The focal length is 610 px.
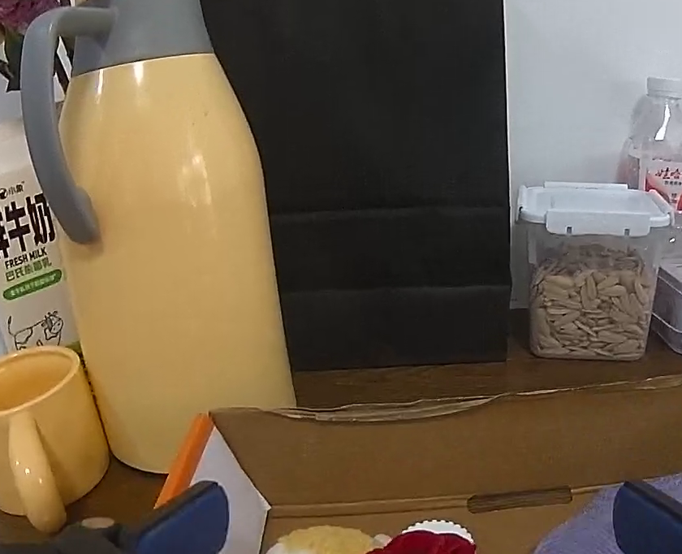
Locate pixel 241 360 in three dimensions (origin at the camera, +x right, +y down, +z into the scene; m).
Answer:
(-0.062, 0.051, 0.371)

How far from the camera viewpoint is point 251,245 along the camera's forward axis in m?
0.371

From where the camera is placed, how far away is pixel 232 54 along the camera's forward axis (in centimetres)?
44.7

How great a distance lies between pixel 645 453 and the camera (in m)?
0.300

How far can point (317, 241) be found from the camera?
18.69 inches

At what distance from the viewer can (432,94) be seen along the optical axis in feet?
1.404

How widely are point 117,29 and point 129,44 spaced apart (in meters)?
0.012

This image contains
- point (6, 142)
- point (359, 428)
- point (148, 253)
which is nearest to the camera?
point (359, 428)

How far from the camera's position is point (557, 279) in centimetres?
44.5

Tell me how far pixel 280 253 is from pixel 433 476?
0.762ft

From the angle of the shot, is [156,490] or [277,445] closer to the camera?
[277,445]

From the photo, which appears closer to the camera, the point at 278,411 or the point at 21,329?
the point at 278,411

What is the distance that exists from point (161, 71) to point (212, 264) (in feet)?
0.381

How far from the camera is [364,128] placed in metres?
0.446

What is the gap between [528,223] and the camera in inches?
17.20

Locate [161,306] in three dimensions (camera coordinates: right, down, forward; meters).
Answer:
(-0.103, 0.015, 0.339)

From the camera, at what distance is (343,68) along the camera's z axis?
436 millimetres

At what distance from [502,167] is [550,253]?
0.074 meters

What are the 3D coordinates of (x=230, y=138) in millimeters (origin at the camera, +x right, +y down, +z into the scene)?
(-67, -82, 351)

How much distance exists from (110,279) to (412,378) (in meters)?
0.251

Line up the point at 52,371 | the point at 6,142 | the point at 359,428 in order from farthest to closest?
the point at 6,142
the point at 52,371
the point at 359,428

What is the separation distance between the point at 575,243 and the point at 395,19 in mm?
213
